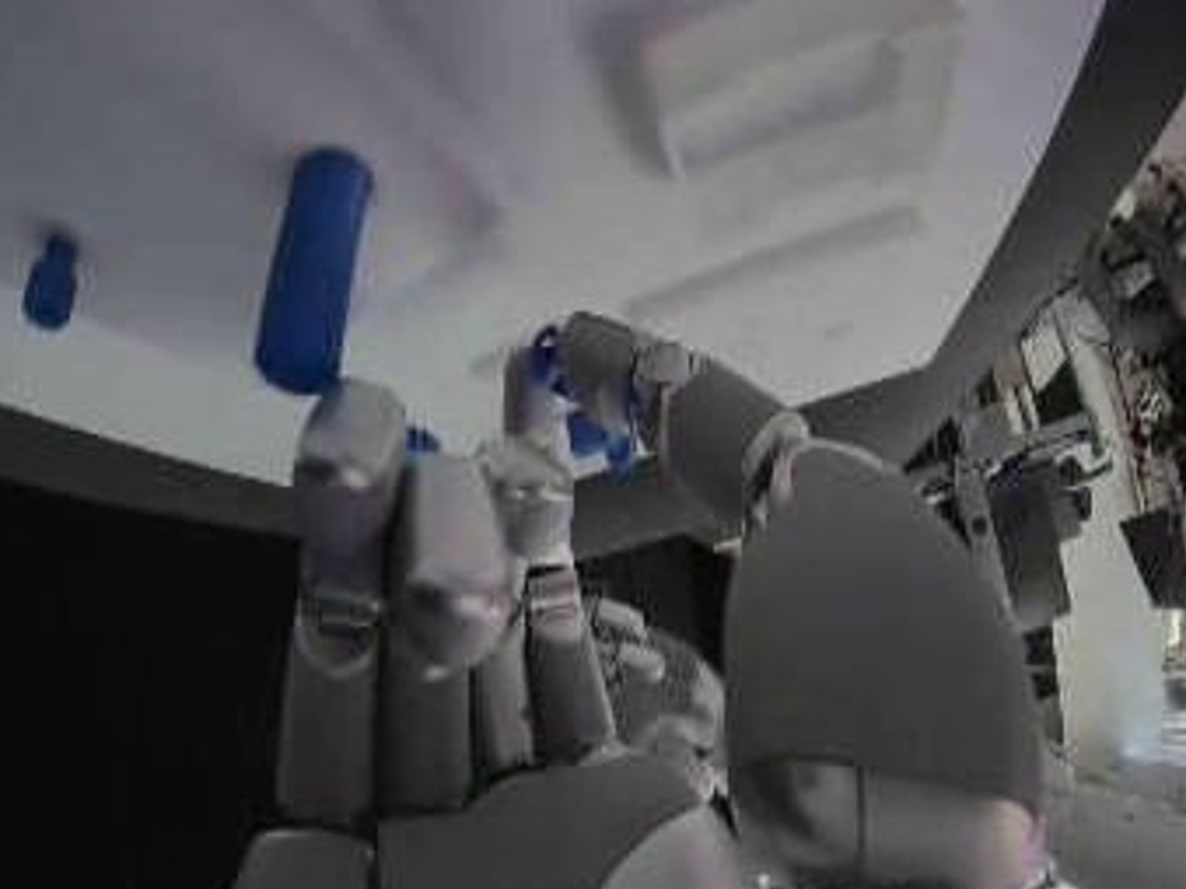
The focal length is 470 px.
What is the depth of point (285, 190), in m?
0.085
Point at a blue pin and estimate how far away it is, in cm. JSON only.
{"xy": [320, 274], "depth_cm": 6.9}
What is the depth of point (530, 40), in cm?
7.6
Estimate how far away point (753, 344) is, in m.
0.201
